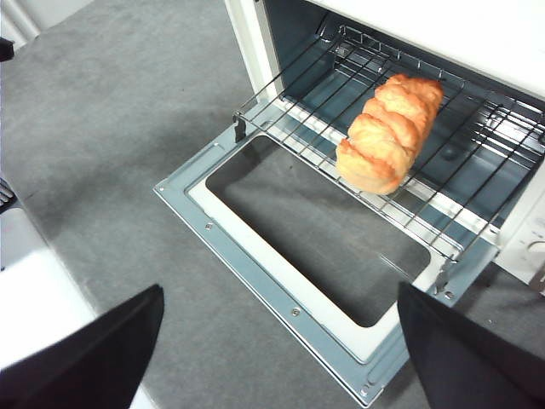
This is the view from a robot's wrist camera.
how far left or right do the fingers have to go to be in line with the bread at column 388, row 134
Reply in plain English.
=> Taken left-right from the claw, the bread at column 388, row 134 is located 8 centimeters to the right.
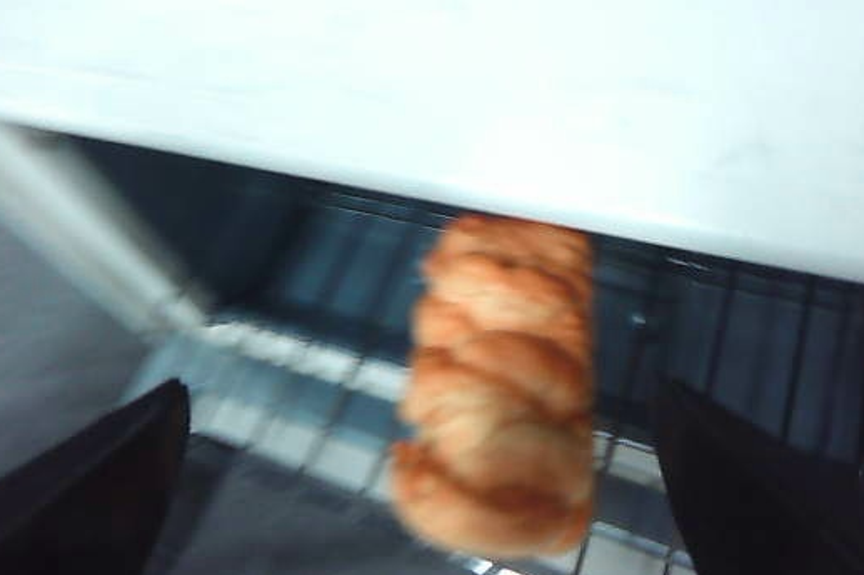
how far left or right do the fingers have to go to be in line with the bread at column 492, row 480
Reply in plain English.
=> Taken left-right from the claw, the bread at column 492, row 480 is located 2 centimeters to the right.
